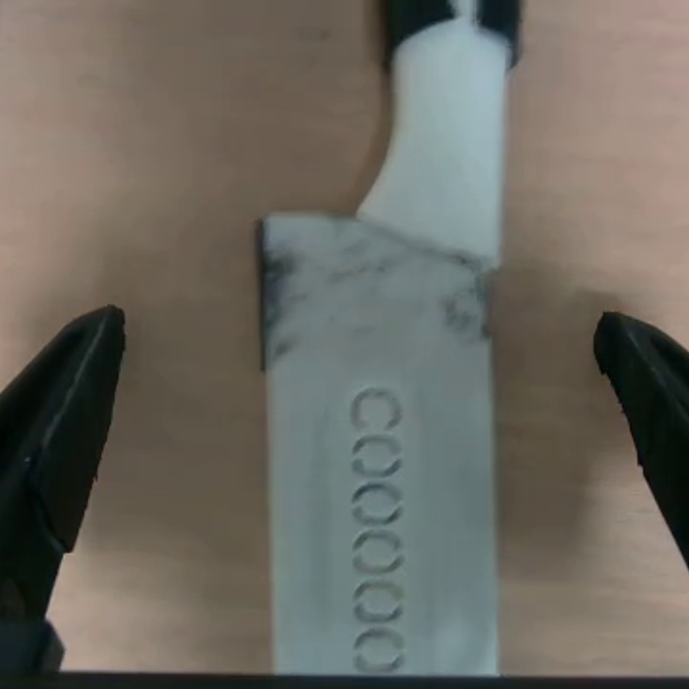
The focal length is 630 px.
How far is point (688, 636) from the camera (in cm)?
12.4
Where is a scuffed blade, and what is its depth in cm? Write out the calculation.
Pixel: (379, 347)
Endpoints: (271, 448), (493, 441)
Apparent span = √((493 − 271)² + (448 − 441)²) = 222 px
True span ≈ 4.3 cm
Distance = focal length × true span ÷ apparent span = 630 × 4.3 ÷ 222 = 12.2 cm
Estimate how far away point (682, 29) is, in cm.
14.3
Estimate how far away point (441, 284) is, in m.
0.122
